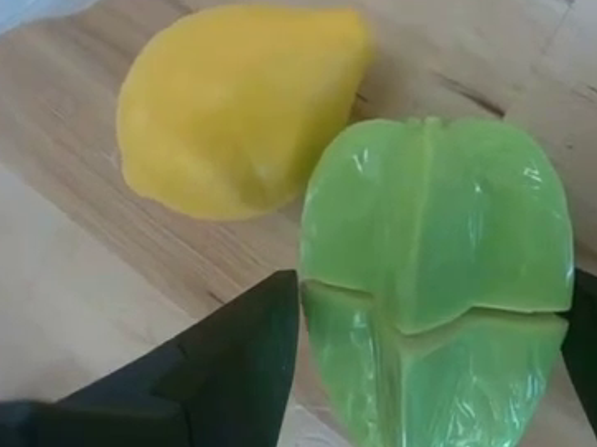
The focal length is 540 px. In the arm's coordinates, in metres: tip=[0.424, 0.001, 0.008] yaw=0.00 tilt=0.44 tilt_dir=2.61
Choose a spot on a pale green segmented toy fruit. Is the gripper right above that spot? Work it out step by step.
Pale green segmented toy fruit: at (434, 284)
Where the gripper would land: (429, 286)
Error right in the image ≈ 0.007 m
Error up in the image ≈ 0.007 m
Image right, in the arm's axes = (cos(yaw), sin(yaw)) = (cos(0.00), sin(0.00)) = (1.000, 0.000)
Image up, in the arm's axes = (-sin(yaw), cos(yaw)) = (0.000, 1.000)
Move = error right × image right + error up × image up = 0.007 × (1.000, 0.000) + 0.007 × (0.000, 1.000) = (0.007, 0.007) m
Goal = tip + move = (0.424, 0.001) + (0.007, 0.007) = (0.431, 0.008) m
Length of the move = √(0.007² + 0.007²) = 0.010 m
Lined up (within 0.02 m)? 0.010 < 0.02, so yes
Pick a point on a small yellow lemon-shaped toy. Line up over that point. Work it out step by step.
Small yellow lemon-shaped toy: at (235, 111)
Where the gripper would land: (429, 286)
Error right in the image ≈ -0.033 m
Error up in the image ≈ 0.035 m
Image right, in the arm's axes = (cos(yaw), sin(yaw)) = (cos(0.00), sin(0.00)) = (1.000, 0.000)
Image up, in the arm's axes = (-sin(yaw), cos(yaw)) = (0.000, 1.000)
Move = error right × image right + error up × image up = -0.033 × (1.000, 0.000) + 0.035 × (0.000, 1.000) = (-0.033, 0.035) m
Goal = tip + move = (0.424, 0.001) + (-0.033, 0.035) = (0.391, 0.036) m
Length of the move = √((-0.033)² + 0.035²) = 0.048 m
Lined up already (within 0.02 m)? 0.048 ≥ 0.02, so no
